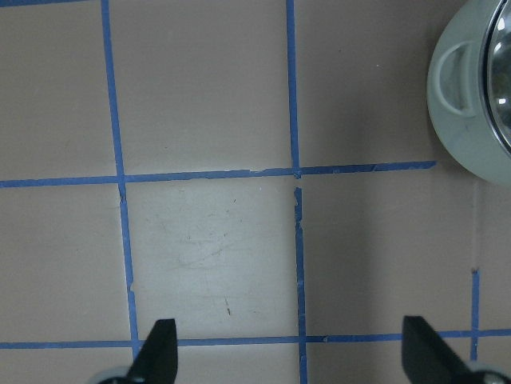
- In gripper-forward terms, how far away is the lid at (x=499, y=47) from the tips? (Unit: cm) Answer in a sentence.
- The lid at (x=499, y=47) lies ahead of the gripper tips, along the gripper axis, by 21.4 cm.
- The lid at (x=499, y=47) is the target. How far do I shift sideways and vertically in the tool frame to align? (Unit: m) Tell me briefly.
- You'd move 0.222 m to the right and 0.177 m up.
